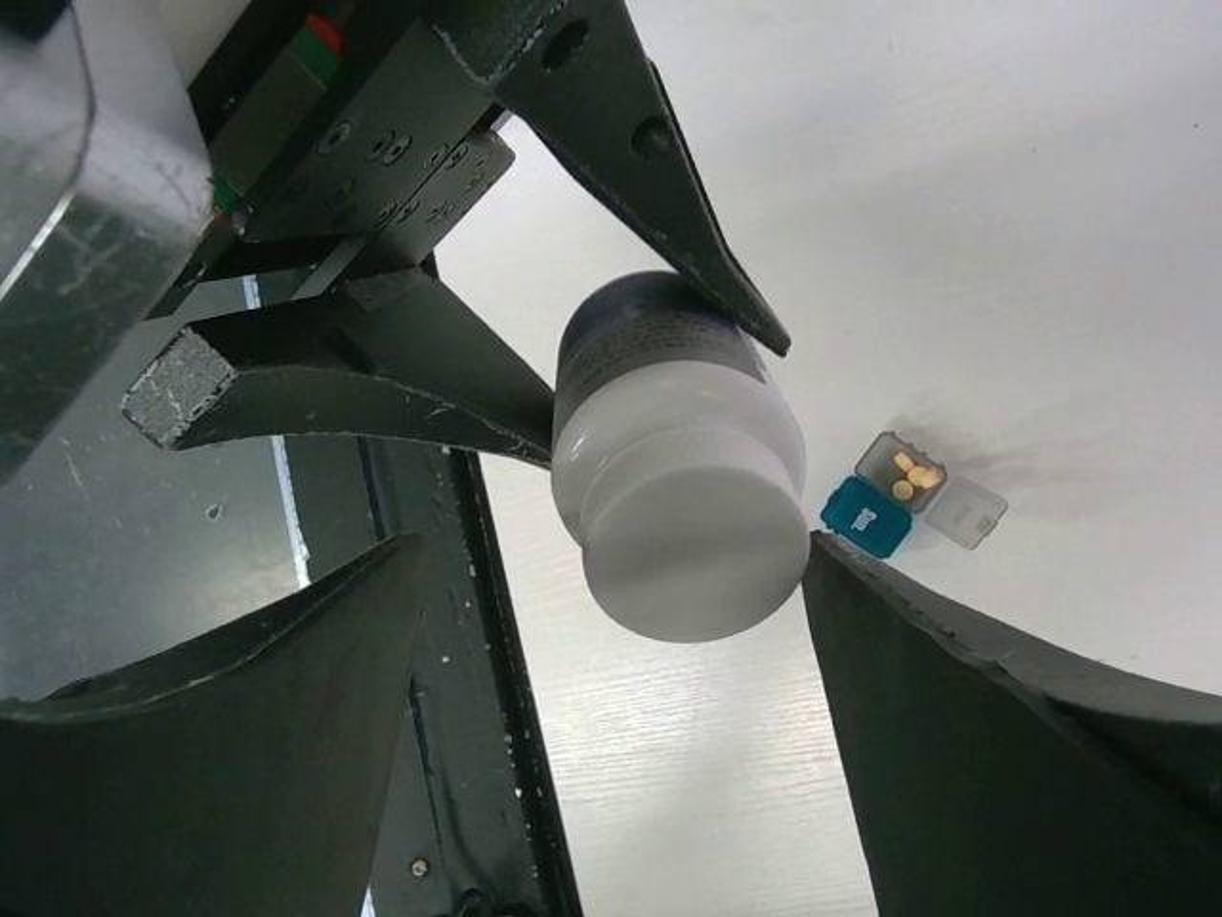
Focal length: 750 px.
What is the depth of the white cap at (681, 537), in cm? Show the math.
True span ~ 3.7 cm
Opposite edges: (584, 562), (801, 507)
Span in pixels = sqrt((801 - 584)**2 + (562 - 507)**2) = 224 px
Depth = focal length * true span / span in pixels = 750 * 3.7 / 224 = 12.4 cm
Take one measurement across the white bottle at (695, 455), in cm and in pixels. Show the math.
True span ~ 4.9 cm
Opposite edges: (553, 462), (805, 451)
Span in pixels = sqrt((805 - 553)**2 + (462 - 451)**2) = 252 px
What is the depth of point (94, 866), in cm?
6.0
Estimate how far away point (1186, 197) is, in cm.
35.5
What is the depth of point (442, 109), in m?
0.124
